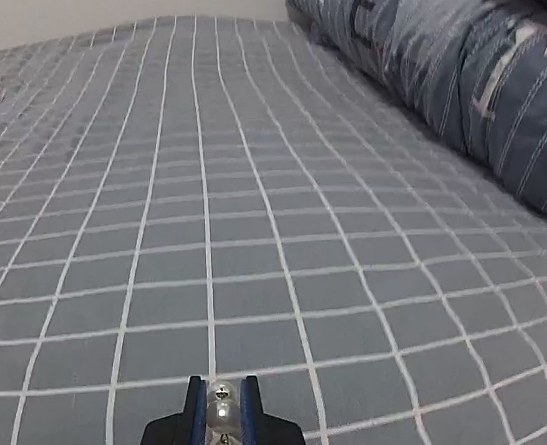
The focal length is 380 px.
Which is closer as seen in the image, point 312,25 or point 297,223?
point 297,223

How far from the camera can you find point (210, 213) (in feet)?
0.981

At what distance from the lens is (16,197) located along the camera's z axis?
31.7 centimetres

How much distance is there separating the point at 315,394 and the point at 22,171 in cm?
38.6

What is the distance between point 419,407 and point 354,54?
673mm

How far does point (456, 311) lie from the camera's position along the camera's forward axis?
22.1 centimetres

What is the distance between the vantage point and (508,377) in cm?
17.9

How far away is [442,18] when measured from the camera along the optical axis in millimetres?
436

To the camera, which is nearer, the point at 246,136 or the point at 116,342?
the point at 116,342

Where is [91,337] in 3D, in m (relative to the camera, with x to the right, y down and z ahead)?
(-0.099, 0.061, 0.186)

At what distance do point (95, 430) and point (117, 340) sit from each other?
0.054m

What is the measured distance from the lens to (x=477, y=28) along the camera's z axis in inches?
15.17

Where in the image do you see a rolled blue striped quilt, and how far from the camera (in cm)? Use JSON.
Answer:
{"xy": [498, 89], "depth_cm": 36.3}

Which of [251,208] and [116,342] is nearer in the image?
[116,342]

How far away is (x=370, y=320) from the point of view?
0.700 feet

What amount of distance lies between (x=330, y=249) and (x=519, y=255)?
0.176m

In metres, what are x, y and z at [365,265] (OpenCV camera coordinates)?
(0.063, 0.028, 0.257)

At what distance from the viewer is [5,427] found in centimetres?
13.2
